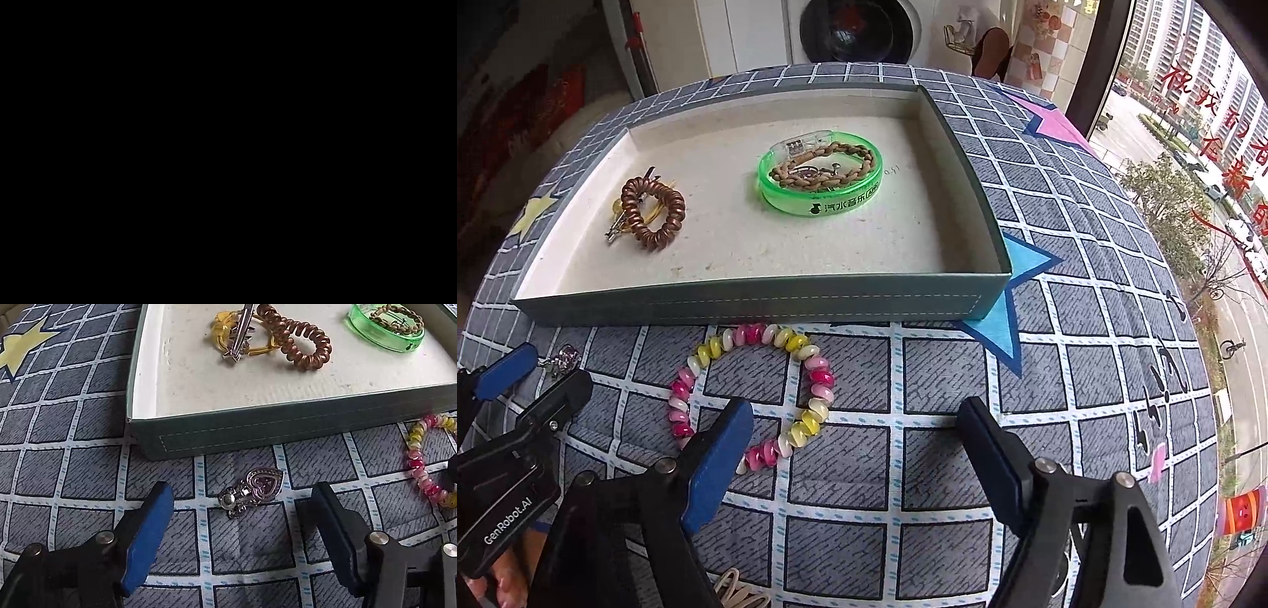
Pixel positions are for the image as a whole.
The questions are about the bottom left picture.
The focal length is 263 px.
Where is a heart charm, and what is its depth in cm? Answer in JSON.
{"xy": [254, 489], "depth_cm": 12.3}
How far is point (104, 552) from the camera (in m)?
0.064
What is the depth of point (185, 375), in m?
0.172
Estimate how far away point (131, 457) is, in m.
0.136
